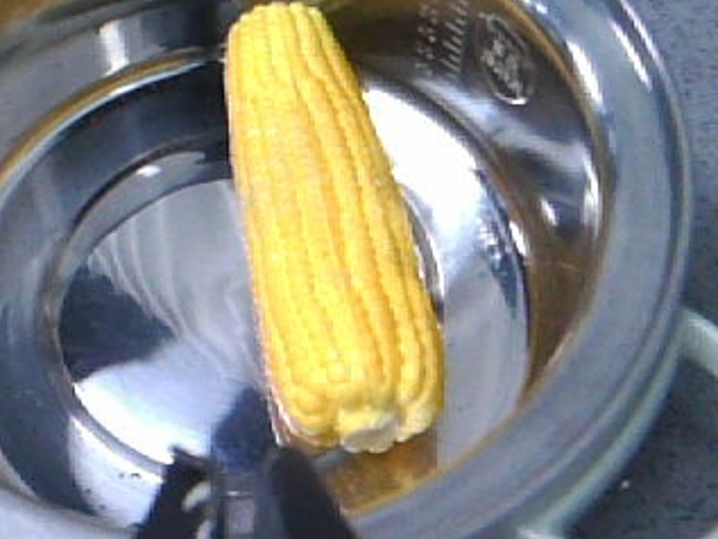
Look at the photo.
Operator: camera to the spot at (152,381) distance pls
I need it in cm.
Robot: 37.4 centimeters
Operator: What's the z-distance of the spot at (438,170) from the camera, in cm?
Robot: 37.4 centimeters
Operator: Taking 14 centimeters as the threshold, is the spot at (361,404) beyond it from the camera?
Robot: Yes
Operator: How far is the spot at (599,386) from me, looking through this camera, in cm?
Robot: 26.4 centimeters
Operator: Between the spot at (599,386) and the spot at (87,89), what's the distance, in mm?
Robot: 211 millimeters
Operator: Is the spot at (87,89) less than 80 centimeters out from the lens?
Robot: Yes
